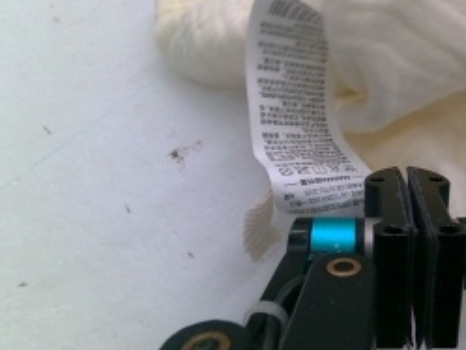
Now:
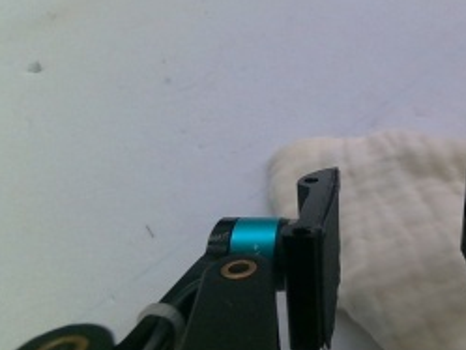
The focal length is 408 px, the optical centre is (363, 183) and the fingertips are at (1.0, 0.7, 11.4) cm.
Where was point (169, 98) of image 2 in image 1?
[59, 33]
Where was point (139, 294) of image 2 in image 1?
[42, 176]
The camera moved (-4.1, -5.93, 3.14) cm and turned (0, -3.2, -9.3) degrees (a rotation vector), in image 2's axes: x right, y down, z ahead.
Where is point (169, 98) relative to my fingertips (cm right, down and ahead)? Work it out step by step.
Same point in image 1: (59, 33)
Lens distortion: small
With the camera's turn undone = (59, 33) rotated by (0, 3.2, 9.3) degrees = (120, -5)
Disparity in y = -5 − 98 = -103 px
Pixels from centre = -5 − 183 = -188 px
Depth = (focal length × move down − pixels from centre × move ahead) / disparity = (408 × (-5.93) − (-188) × 3.14) / (-103) = (-2419.44 − (-590.32)) / (-103) = -1829.12 / (-103) = 17.8 cm
Right of the camera = (x − centre x) × depth / focal length = (169 − 363) × 17.8 / 408 = -8.5 cm
Down from the camera = (y − centre y) × depth / focal length = (98 − 183) × 17.8 / 408 = -3.7 cm
From the fingertips = (right, down, depth) − fingertips = (-8.5, -3.7, 17.8) − (1.0, 0.7, 11.4) = (-9.5, -4.4, 6.4) cm
Between the fingers? no
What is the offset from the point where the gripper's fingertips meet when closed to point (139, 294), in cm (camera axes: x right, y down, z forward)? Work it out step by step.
Same point in image 1: (42, 176)
Lens distortion: small
With the camera's turn undone = (42, 176) rotated by (0, 3.2, 9.3) degrees = (82, 128)
Disparity in y = 128 − 294 = -166 px
Pixels from centre = 128 − 183 = -55 px
Depth = (focal length × move down − pixels from centre × move ahead) / disparity = (408 × (-5.93) − (-55) × 3.14) / (-166) = (-2419.44 − (-172.7)) / (-166) = -2246.74 / (-166) = 13.5 cm
Right of the camera = (x − centre x) × depth / focal length = (139 − 363) × 13.5 / 408 = -7.4 cm
Down from the camera = (y − centre y) × depth / focal length = (294 − 183) × 13.5 / 408 = 3.7 cm
From the fingertips = (right, down, depth) − fingertips = (-7.4, 3.7, 13.5) − (1.0, 0.7, 11.4) = (-8.4, 3.0, 2.1) cm
Between the fingers? no
